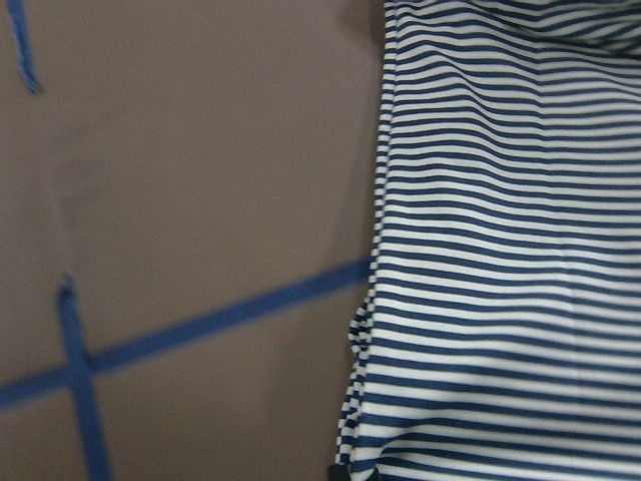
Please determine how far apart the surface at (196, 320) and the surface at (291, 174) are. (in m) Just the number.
0.081
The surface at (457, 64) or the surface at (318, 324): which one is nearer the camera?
surface at (318, 324)
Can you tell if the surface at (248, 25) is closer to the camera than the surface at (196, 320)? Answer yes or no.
No.
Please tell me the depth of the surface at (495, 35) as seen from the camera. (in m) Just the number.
0.250
